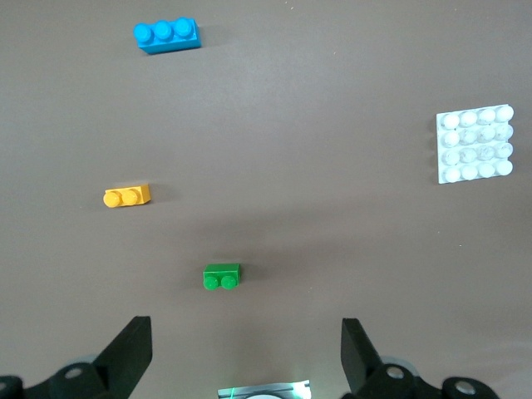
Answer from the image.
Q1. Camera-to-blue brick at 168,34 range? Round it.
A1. Its depth is about 20in.

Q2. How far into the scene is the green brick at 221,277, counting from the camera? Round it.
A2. I'd estimate 23in.

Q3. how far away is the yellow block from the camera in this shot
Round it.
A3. About 21in from the camera.

